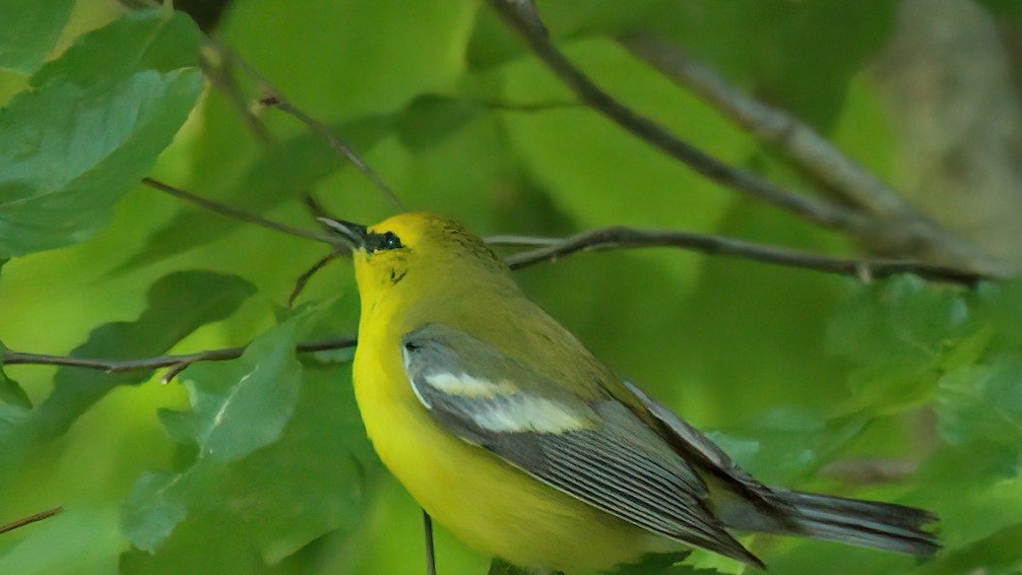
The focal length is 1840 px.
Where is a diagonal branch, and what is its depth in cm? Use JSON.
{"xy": [813, 157], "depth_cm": 34.8}
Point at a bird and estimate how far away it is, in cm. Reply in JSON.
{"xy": [547, 424], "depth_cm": 26.2}
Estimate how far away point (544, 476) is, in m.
0.254
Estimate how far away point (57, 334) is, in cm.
32.5
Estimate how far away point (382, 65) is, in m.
0.297
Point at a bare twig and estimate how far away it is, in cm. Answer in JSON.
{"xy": [722, 247], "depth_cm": 29.2}
